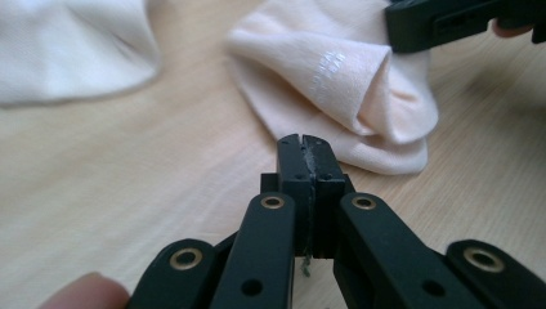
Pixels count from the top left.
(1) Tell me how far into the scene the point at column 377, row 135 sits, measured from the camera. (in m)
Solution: 0.125 metres
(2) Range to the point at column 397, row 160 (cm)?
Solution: 12.8 centimetres
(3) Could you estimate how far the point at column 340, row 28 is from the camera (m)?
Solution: 0.133 metres
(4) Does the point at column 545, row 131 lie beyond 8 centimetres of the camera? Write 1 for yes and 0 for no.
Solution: 1
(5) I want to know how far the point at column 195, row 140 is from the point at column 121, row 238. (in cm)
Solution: 4.8 centimetres
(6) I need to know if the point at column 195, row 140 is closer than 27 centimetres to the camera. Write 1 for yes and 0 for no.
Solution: 1
